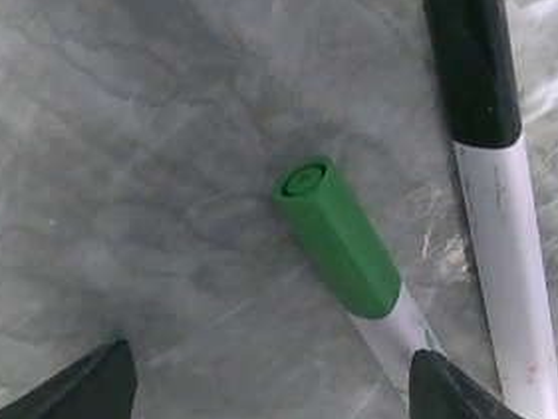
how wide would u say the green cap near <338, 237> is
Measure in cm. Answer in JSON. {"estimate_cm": 1.2}
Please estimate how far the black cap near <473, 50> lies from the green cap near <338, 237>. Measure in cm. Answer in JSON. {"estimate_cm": 3.8}
